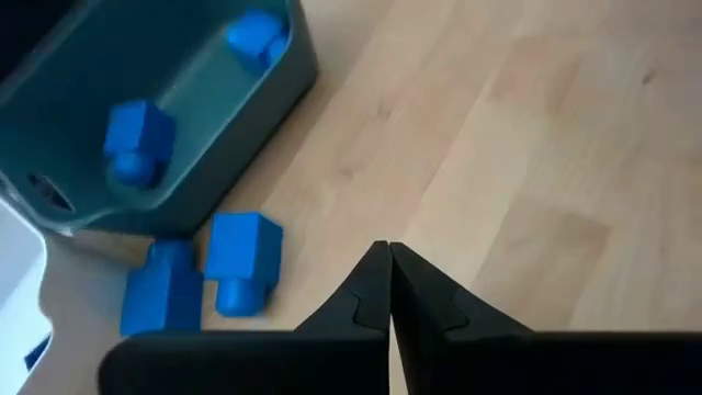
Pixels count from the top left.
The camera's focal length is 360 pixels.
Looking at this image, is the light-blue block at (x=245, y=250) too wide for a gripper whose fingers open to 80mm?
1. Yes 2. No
2
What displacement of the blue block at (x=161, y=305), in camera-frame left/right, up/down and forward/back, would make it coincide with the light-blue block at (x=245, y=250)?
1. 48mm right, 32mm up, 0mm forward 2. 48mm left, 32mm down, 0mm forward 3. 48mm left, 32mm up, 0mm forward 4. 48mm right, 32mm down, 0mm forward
1
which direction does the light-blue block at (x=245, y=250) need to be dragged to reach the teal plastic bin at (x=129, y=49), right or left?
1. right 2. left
2
